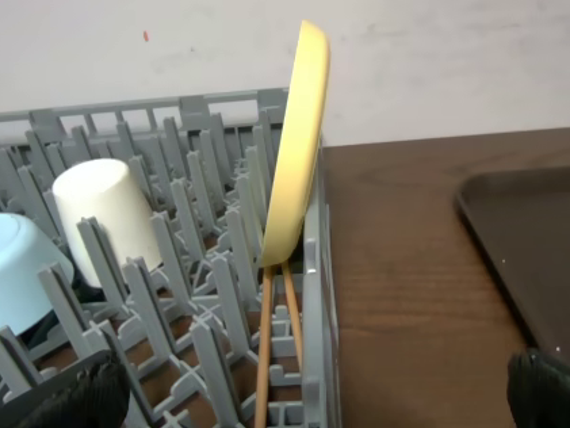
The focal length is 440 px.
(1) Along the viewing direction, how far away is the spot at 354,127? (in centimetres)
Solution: 59.9 centimetres
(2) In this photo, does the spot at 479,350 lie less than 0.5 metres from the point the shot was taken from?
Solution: Yes
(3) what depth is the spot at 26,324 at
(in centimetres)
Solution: 29.3 centimetres
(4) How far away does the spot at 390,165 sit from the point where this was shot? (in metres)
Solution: 0.542 metres
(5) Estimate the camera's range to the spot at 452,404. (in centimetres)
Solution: 25.8 centimetres
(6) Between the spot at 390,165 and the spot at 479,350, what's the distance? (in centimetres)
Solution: 29.6 centimetres
